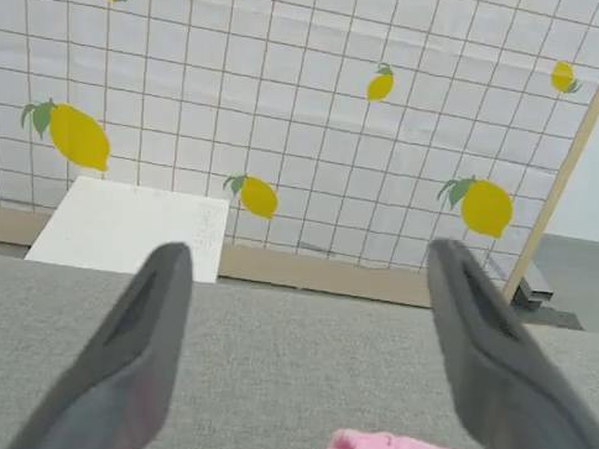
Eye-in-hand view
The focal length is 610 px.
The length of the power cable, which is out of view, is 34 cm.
<question>Is the spot at pixel [290, 114] in front of the spot at pixel [182, 445], as seen from the camera?</question>
<answer>nope</answer>
<question>Which one's nearer, the lemon-printed grid seen at [118, 17] or the spot at pixel [530, 278]?</question>
<answer>the lemon-printed grid seen at [118, 17]</answer>
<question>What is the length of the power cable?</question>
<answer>The power cable is 34 cm long.</answer>
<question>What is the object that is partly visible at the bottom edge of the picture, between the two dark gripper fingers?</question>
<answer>A pink item, possibly cloth</answer>
<question>distance from camera to the spot at pixel [338, 193], in cm?</question>
<answer>87.0 centimetres</answer>
<question>Checking: how far is the spot at pixel [110, 73] from my camera right now, in cm?</question>
<answer>76.8 centimetres</answer>
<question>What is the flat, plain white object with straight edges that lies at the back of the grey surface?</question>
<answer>It appears to be a white board or panel.</answer>
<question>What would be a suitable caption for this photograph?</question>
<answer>Robot gripper above a grey work surface</answer>
